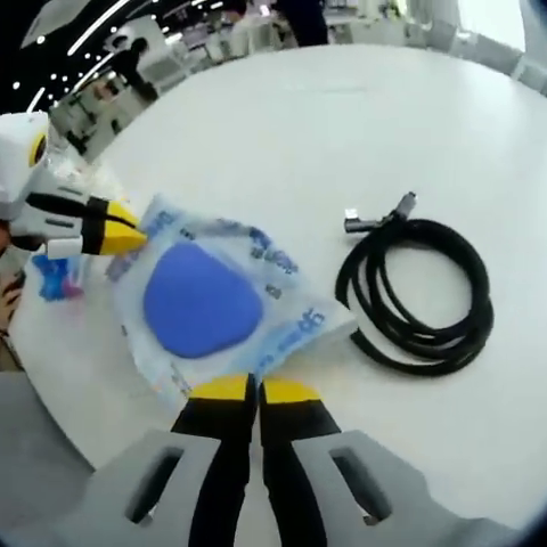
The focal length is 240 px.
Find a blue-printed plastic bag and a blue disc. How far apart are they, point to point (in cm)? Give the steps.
Blue-printed plastic bag: pixel (300, 318), depth ≈ 12.7 cm
Blue disc: pixel (204, 308), depth ≈ 15.9 cm
Gap across the image ≈ 5.8 cm
Depth gap = 15.9 − 12.7 = 3.2 cm
Total distance = √(gap across the image² + depth gap²) = √(5.8² + 3.2²) = 6.6 cm
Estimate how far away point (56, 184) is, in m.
0.156
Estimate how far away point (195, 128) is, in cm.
37.7
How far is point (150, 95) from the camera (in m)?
2.366
